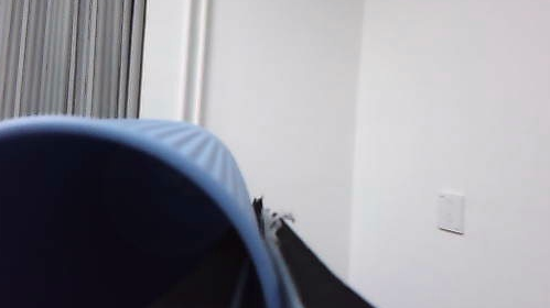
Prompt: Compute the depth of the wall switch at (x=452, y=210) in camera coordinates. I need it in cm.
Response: 127.5 cm

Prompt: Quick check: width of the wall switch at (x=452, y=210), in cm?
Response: 7.3 cm

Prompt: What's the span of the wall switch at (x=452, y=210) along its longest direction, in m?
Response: 0.102 m

